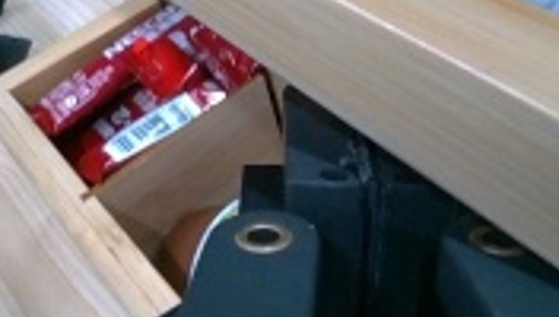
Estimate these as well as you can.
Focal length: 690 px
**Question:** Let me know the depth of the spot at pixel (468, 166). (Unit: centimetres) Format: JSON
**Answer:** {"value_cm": 7.3}

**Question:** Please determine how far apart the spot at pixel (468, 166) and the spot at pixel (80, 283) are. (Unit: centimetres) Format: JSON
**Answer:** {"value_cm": 23.5}

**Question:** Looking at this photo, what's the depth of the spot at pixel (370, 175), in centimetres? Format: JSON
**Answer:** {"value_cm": 8.3}

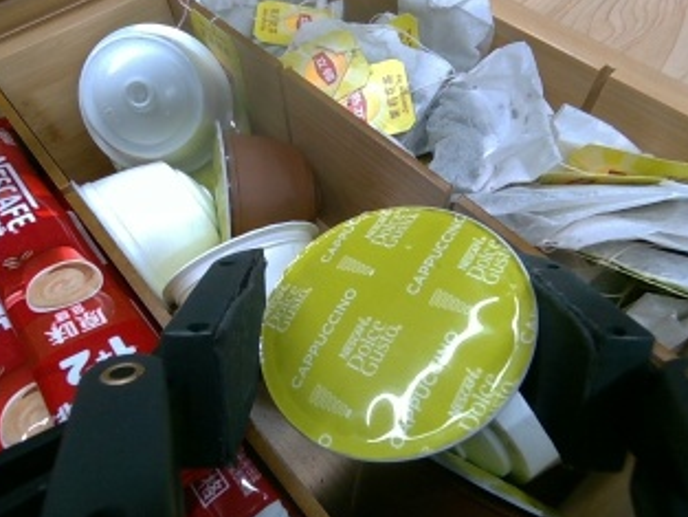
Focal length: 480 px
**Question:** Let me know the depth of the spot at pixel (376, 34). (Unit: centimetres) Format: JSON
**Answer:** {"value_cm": 17.2}

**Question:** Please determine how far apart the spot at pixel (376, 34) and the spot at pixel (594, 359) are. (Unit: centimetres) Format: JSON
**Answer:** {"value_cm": 14.4}

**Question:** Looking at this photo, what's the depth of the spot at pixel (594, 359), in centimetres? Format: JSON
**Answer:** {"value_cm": 6.6}

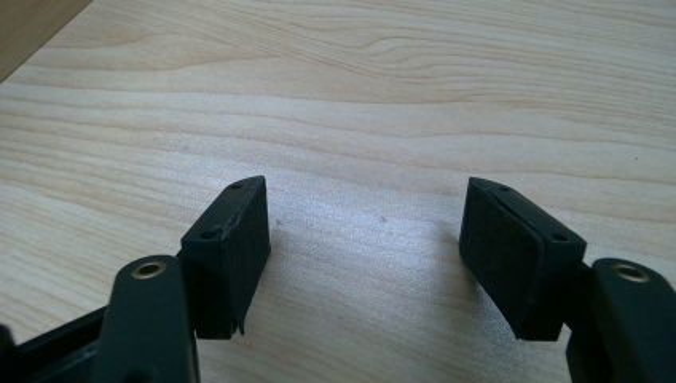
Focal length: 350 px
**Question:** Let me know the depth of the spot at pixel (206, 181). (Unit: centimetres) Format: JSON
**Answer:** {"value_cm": 11.8}

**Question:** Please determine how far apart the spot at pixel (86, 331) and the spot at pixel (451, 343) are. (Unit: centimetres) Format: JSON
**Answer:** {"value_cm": 8.4}

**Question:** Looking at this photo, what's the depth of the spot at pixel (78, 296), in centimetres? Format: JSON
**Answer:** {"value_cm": 9.9}

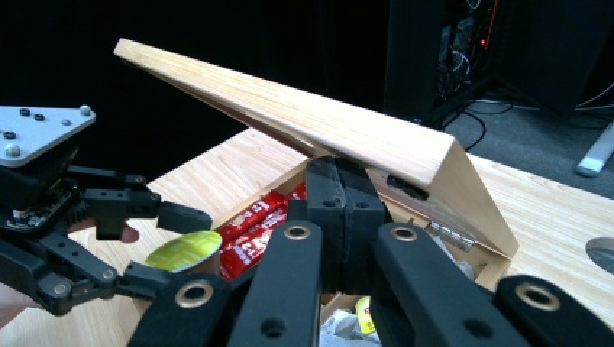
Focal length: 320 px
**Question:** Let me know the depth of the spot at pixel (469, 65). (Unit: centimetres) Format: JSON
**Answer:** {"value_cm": 171.5}

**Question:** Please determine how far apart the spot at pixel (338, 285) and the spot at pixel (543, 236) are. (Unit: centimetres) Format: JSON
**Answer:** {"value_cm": 35.1}

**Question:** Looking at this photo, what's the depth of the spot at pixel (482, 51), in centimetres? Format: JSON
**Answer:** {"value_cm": 175.5}

